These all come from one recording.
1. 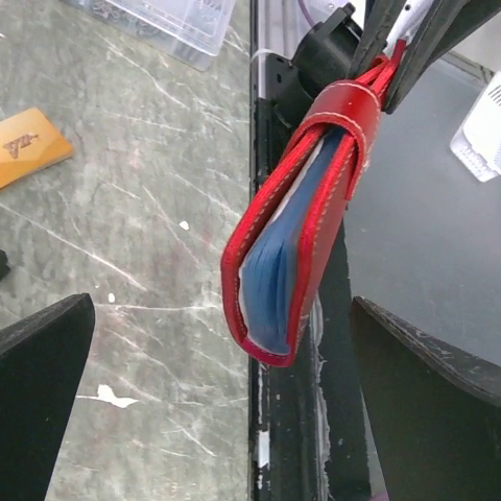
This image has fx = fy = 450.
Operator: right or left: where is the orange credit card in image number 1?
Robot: left
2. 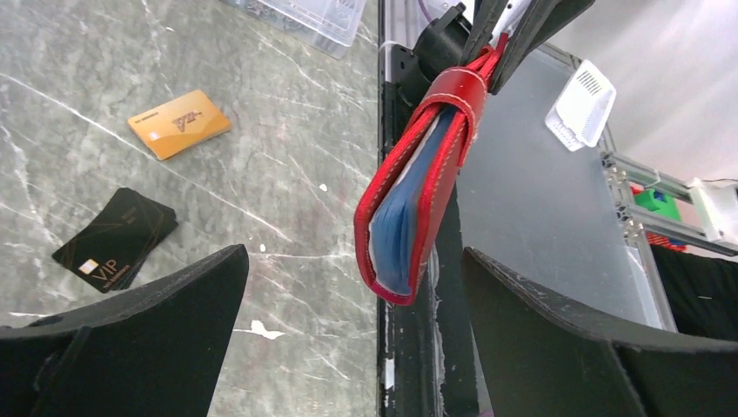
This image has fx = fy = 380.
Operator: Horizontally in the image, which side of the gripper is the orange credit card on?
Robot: left
